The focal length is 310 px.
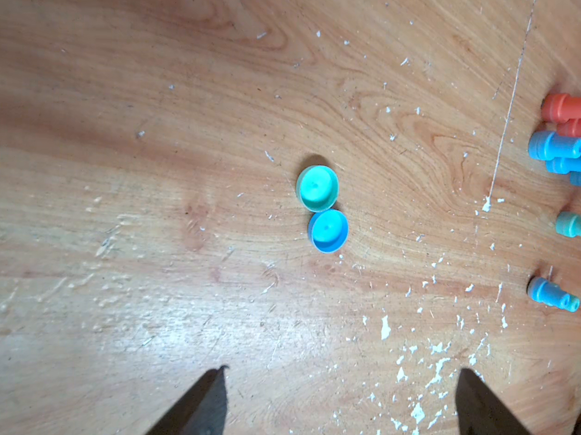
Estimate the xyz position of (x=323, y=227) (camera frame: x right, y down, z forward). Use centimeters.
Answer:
(2.3, 0.6, 19.8)

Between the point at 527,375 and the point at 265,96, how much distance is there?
1.483 feet

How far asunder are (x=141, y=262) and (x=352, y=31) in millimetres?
166

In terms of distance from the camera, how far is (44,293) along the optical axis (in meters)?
0.157

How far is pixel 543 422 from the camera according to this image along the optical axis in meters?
0.421

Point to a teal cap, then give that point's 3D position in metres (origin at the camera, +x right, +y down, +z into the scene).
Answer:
(318, 187), at (0.019, -0.017, 0.191)

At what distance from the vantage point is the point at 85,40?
0.459 ft

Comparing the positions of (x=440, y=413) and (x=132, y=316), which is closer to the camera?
(x=132, y=316)

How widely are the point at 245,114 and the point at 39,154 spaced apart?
8.6 cm

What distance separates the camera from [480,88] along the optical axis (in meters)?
0.227

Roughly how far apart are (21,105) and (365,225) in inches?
7.10

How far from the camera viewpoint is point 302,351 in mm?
218

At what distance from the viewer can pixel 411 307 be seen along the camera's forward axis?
9.90 inches

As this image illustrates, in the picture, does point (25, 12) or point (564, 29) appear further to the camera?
point (564, 29)

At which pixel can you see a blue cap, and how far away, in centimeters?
(328, 232), 20.1 centimeters

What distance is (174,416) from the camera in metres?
0.081

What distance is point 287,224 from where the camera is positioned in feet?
0.630

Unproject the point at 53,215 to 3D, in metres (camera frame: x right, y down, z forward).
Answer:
(-0.099, -0.001, 0.151)

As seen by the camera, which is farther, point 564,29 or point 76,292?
point 564,29
